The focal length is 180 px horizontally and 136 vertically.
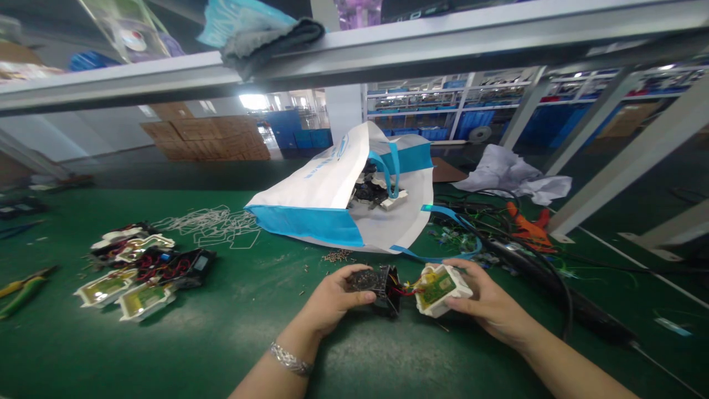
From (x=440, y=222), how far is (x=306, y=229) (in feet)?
1.116

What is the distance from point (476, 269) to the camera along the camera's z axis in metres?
0.247

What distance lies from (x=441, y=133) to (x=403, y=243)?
5529 millimetres

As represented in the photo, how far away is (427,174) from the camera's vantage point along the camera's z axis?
49.3cm

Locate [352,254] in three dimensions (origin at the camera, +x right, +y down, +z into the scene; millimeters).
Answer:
(15, 168, 404)

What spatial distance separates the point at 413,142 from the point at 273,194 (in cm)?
40.9

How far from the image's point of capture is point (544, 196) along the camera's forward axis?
532 millimetres

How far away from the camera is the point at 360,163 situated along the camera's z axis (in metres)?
0.310

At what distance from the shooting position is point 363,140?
13.31 inches

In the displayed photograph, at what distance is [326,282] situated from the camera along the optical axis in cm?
25.5

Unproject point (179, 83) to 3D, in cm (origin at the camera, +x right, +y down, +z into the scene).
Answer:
(-33.2, -30.8, 34.9)

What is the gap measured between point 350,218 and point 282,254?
256mm

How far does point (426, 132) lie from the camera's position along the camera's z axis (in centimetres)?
461.7

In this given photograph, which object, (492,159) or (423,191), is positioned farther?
(492,159)

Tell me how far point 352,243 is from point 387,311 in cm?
13.9

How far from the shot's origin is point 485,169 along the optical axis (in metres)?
0.572

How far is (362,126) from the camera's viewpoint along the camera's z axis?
34.1cm

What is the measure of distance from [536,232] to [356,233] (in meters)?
0.434

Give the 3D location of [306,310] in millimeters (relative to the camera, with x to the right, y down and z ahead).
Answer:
(-51, 188, 225)
